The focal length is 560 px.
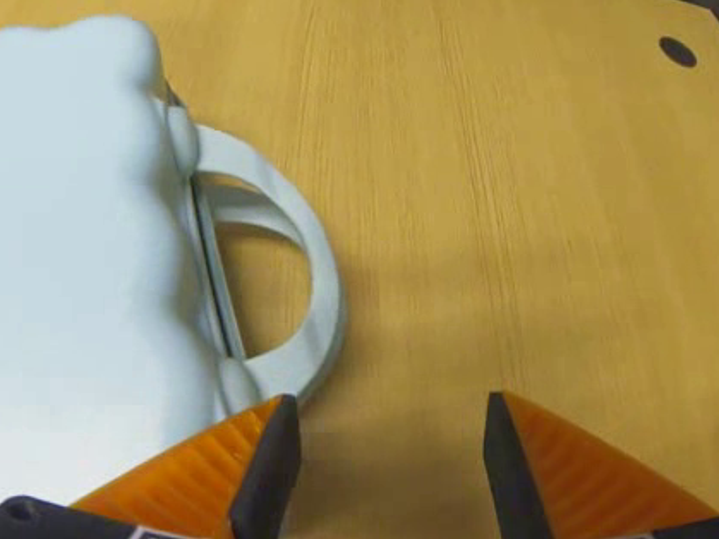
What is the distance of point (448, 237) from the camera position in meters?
0.368

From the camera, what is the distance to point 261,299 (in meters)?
0.322

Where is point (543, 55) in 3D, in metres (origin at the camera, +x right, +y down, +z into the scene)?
(0.175, -0.228, 0.465)

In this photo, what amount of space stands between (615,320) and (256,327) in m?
0.245

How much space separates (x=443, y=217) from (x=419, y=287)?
6.3 cm

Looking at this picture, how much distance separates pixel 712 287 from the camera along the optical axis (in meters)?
0.388

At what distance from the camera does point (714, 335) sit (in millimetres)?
370

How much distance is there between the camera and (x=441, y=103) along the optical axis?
0.418 meters

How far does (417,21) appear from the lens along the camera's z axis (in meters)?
0.452

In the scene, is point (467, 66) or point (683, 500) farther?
point (467, 66)

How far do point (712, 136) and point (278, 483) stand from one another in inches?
21.79

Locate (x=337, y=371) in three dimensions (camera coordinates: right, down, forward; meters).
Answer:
(-0.014, 0.068, 0.318)

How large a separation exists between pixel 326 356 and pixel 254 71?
262 mm

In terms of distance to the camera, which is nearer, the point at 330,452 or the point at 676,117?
the point at 330,452

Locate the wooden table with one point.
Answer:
[546, 208]

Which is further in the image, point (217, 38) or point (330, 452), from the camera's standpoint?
point (217, 38)

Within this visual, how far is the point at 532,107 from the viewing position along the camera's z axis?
0.434 metres

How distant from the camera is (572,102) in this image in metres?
0.445
